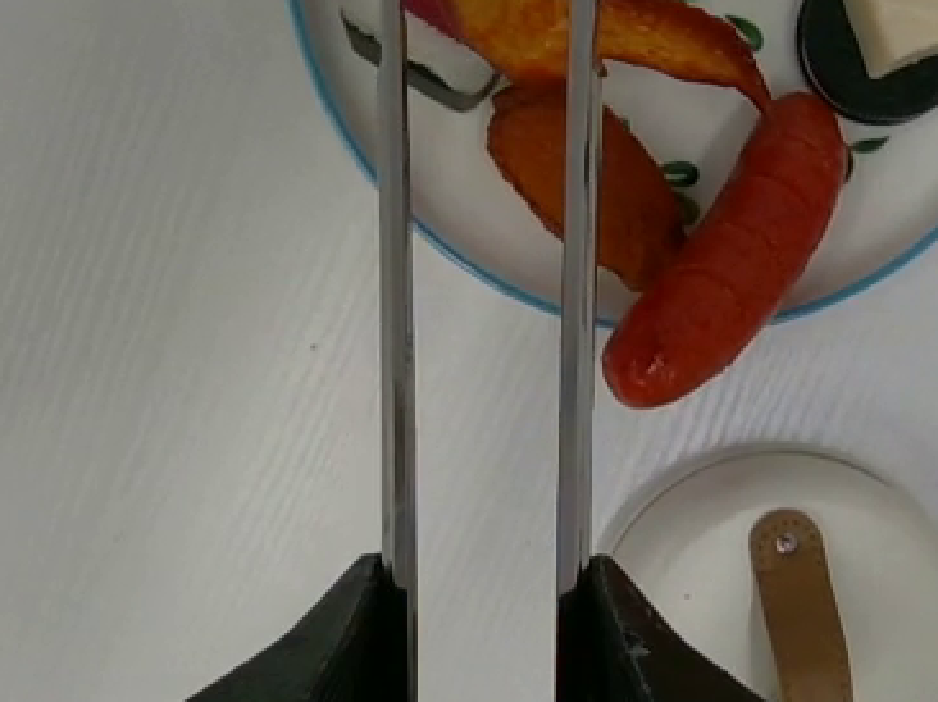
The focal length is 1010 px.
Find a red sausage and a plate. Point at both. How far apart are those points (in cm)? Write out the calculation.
Red sausage: pixel (757, 236), depth ≈ 24.3 cm
Plate: pixel (929, 170), depth ≈ 26.8 cm
Difference in the image plane ≈ 5.8 cm
Depth difference = 26.8 - 24.3 = 2.5 cm
Total distance = √(difference in the image plane² + depth difference²) = √(5.8² + 2.5²) = 6.3 cm
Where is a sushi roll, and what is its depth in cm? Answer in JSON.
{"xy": [449, 75], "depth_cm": 24.5}
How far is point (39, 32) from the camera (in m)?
0.273
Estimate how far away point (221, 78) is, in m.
0.275
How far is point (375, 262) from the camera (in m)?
0.283
